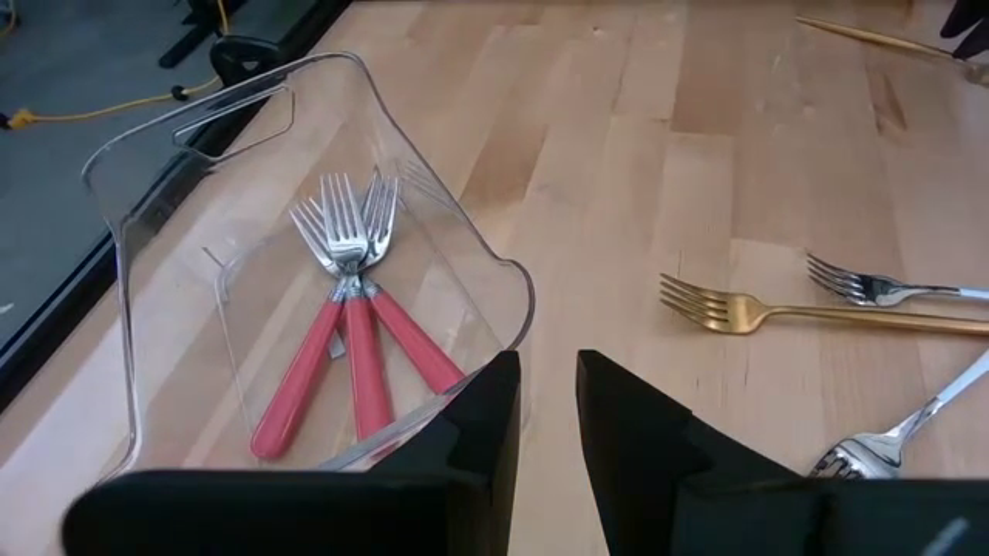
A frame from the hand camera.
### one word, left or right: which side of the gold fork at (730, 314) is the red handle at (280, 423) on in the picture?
left

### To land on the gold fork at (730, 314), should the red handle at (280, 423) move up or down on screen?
up

